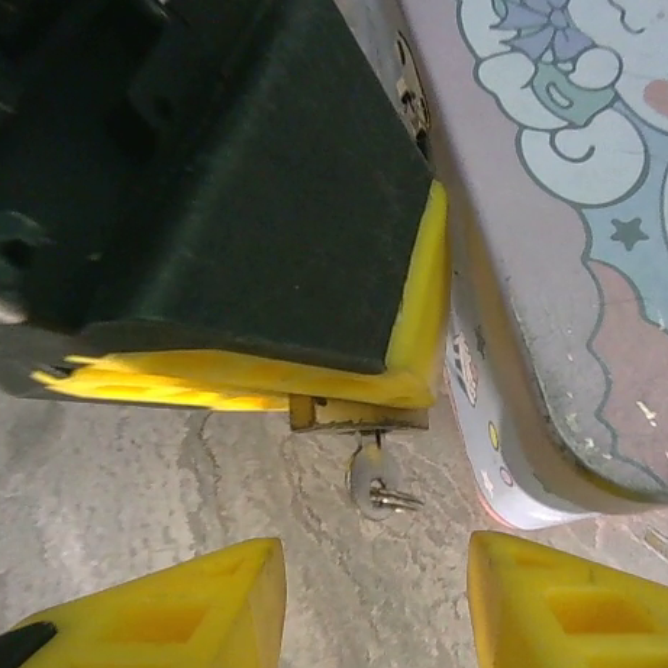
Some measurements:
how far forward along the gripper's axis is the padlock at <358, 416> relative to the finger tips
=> 24 mm
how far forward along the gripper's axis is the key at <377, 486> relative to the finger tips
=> 47 mm
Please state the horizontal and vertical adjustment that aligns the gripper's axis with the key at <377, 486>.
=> 1 mm to the right, 22 mm down
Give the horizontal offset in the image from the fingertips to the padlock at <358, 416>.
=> 3 mm to the left
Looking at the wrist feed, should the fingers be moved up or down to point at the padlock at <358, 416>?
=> up
